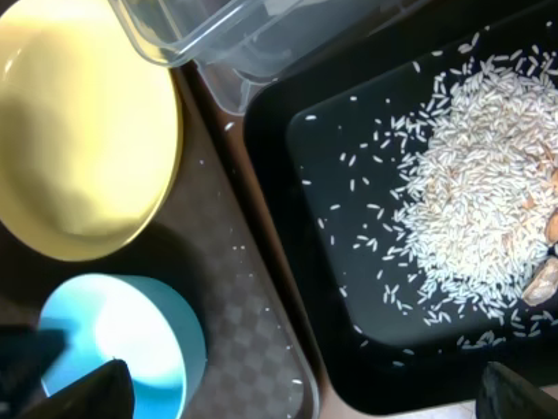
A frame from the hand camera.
How far left or right should I steer the arm to line up with the light blue bowl near x=126, y=319, in millimeters? About 124 mm to the left.
Project the fingertip-to-light blue bowl near x=126, y=319 vector onto the approach axis: how long is it, in millimeters? Roughly 188 mm ahead of the tips.
Work out how much the end effector should move sideways and vertically to point at the yellow plate near x=74, y=125. Use millimeters. Adjust 165 mm to the left and 12 mm up.
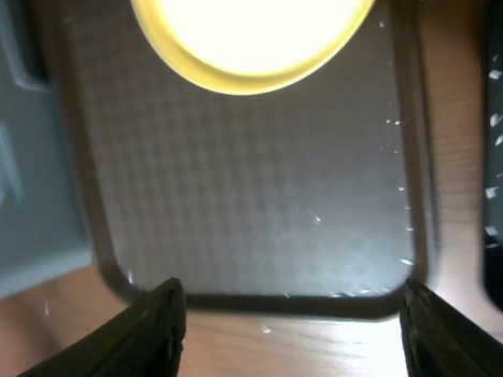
How far left or right should I steer the arm to line up with the yellow plate near x=245, y=39, in millimeters? About 33 mm to the left.
Project the fingertip-to-yellow plate near x=245, y=39 vector onto the approach axis: how long is it, in millimeters? Roughly 197 mm ahead of the tips.
